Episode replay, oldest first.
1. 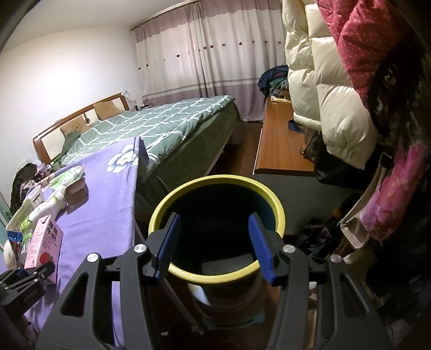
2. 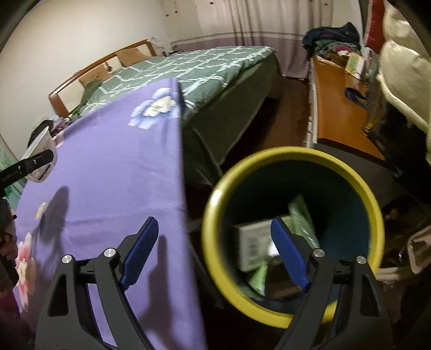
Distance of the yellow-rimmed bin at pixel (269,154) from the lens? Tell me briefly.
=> That's 0.2 meters.
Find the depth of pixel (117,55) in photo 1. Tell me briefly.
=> Roughly 2.2 meters.
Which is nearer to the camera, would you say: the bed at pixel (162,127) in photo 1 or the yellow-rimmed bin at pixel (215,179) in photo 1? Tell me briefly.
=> Going with the yellow-rimmed bin.
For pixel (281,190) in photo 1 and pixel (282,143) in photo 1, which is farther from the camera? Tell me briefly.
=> pixel (282,143) in photo 1
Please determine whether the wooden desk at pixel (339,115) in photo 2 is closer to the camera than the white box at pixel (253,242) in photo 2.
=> No.
